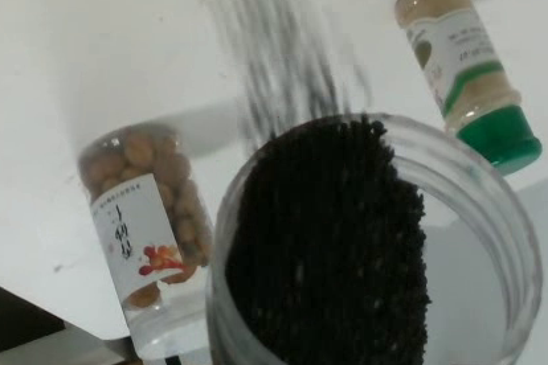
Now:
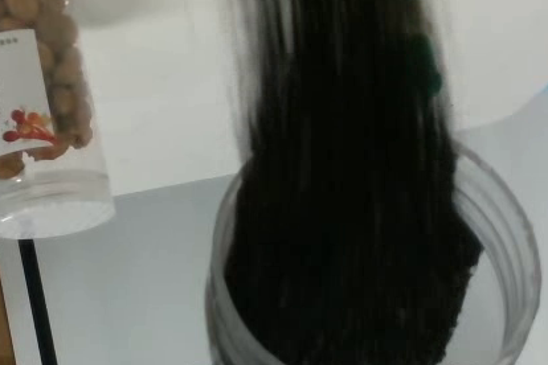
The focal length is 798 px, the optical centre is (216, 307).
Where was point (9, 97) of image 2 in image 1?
[140, 236]
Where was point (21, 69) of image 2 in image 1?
[147, 210]
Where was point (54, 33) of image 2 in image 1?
[170, 172]
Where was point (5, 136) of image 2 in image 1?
[141, 271]
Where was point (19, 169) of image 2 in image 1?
[156, 296]
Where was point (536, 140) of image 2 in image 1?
out of view
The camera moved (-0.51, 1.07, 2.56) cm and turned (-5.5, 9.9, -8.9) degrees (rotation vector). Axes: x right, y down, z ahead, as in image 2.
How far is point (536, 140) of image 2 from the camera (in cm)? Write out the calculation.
Same point in image 1: out of view, so can't triangulate
Estimated depth: about 107.2 cm
